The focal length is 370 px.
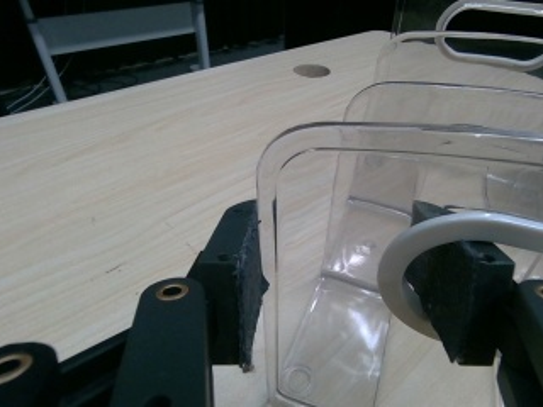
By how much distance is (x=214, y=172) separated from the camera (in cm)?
31.1

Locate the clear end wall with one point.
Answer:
(455, 128)

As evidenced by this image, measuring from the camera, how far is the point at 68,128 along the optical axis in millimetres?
371

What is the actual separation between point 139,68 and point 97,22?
0.490m

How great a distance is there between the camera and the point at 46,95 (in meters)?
1.890

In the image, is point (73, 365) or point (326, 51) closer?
point (73, 365)

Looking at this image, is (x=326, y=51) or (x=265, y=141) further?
(x=326, y=51)

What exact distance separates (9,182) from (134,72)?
212.8 cm

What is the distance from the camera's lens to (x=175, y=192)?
0.953ft

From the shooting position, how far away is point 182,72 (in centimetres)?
218.8

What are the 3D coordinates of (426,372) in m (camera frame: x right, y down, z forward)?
(0.077, 0.084, 0.176)

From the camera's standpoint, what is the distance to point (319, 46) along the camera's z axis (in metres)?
0.570

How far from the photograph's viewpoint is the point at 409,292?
9.2cm

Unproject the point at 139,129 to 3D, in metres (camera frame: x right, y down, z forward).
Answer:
(-0.125, -0.071, 0.367)

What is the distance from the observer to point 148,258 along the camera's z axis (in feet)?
0.785

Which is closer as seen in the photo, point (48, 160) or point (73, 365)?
point (73, 365)

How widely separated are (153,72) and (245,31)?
71.1 cm

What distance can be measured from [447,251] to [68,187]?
292mm
